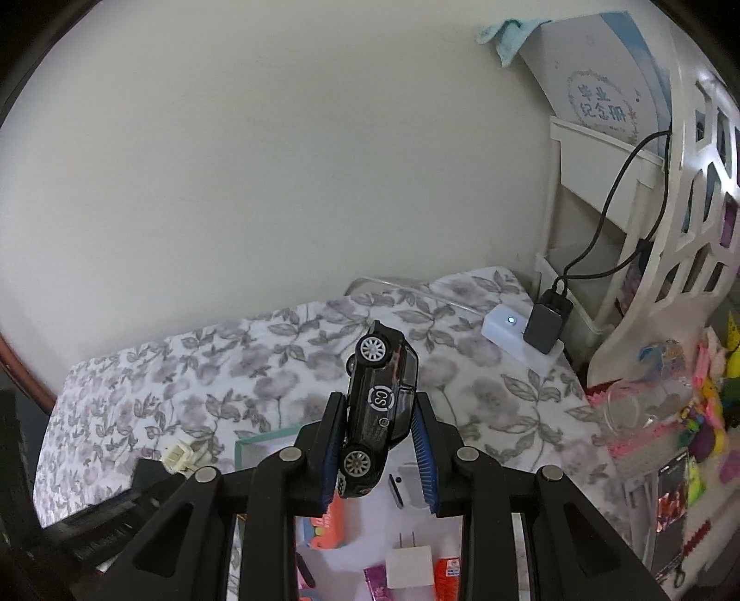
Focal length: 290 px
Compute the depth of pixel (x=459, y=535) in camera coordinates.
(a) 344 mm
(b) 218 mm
b
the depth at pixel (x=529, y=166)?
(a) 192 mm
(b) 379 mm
b
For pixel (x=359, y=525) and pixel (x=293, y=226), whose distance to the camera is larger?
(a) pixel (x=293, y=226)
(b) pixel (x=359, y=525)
a
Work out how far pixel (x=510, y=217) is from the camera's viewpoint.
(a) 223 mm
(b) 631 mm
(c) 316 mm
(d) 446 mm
d
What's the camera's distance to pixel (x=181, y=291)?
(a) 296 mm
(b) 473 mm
b
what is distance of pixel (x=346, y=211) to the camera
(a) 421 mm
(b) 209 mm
a
